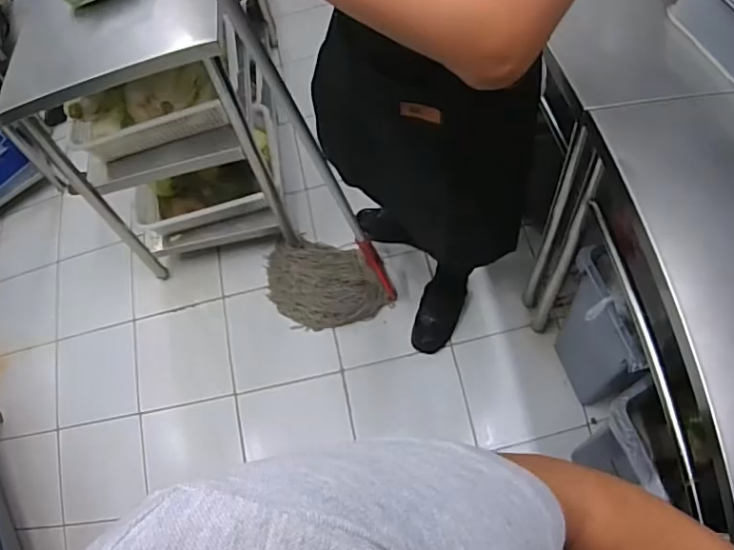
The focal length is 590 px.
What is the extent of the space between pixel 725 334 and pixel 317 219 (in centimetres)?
134.6

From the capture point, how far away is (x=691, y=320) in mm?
656

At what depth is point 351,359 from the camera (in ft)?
5.18

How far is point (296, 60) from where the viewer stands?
2.19 metres

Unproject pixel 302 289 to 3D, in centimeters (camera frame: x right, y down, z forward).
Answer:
(-18.2, 4.2, 165.3)

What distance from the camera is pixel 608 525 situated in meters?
0.31

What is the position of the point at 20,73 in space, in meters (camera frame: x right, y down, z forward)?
(-0.727, -0.450, 1.039)

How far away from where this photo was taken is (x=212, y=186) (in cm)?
154.9

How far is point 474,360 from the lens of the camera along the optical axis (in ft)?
5.16

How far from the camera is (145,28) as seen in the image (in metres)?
1.02

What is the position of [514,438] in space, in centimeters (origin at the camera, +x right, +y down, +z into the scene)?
(38.4, 41.3, 142.8)

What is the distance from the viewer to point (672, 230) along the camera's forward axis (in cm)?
71.2

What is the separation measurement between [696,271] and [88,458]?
5.427ft

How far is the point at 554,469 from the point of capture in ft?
1.11
